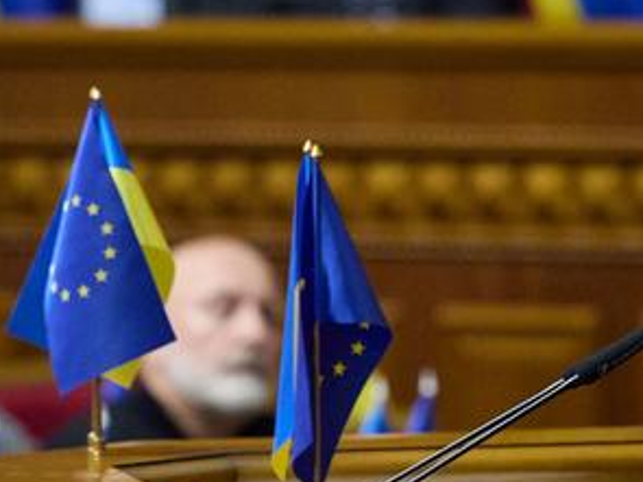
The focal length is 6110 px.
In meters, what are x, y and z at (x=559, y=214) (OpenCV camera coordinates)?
(0.47, -0.05, 12.12)

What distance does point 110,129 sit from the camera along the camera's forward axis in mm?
6618

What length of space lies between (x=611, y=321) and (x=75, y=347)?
581cm

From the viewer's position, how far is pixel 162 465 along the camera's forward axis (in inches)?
247

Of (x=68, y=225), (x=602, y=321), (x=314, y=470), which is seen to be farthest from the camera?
(x=602, y=321)

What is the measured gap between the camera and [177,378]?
942 centimetres

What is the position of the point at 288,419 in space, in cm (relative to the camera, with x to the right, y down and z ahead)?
(-3, 15, 523)

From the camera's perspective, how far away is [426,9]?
13234 mm

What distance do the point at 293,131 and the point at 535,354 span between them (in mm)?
742

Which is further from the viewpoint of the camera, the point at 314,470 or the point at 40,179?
the point at 40,179

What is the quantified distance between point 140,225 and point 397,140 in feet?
19.1

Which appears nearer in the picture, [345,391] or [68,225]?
[345,391]

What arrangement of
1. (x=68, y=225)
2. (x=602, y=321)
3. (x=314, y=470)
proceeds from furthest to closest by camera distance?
(x=602, y=321), (x=68, y=225), (x=314, y=470)

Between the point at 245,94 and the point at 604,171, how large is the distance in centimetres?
85

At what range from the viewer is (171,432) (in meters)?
9.32

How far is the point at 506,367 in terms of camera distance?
12.1 meters

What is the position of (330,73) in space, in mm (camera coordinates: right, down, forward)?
(18, -339, 12362)

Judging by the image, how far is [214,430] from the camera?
9.32m

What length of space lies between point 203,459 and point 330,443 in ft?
3.80

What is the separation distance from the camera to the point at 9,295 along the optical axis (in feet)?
41.9

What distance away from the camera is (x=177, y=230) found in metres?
12.5

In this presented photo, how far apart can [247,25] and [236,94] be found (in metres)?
0.15

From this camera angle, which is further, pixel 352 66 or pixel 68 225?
pixel 352 66
